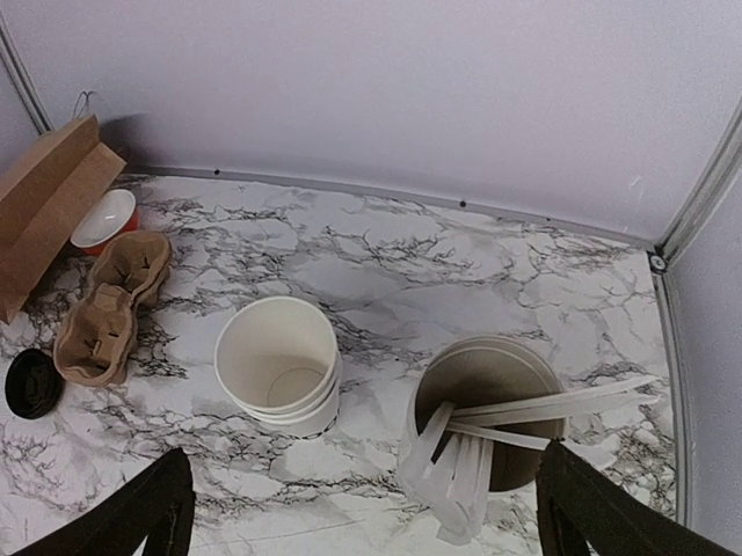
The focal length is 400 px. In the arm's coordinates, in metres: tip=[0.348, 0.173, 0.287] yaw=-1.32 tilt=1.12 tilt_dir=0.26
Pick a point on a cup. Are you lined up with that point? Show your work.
Cup: at (276, 356)
Going straight down, the gripper lands at: (372, 523)
Gap right in the picture ≈ -0.080 m
Gap up in the picture ≈ 0.136 m
Picture right, in the arm's axes = (cos(yaw), sin(yaw)) = (cos(-1.32), sin(-1.32)) = (0.248, -0.969)
Picture up, in the arm's axes = (-sin(yaw), cos(yaw)) = (0.969, 0.248)
Move = gap right × picture right + gap up × picture up = -0.080 × (0.248, -0.969) + 0.136 × (0.969, 0.248) = (0.112, 0.111) m
Goal = tip + move = (0.348, 0.173) + (0.112, 0.111) = (0.460, 0.284) m
Length of the move = √(0.112² + 0.111²) = 0.158 m
Lined up (within 0.02 m)? 0.158 ≥ 0.02, so no
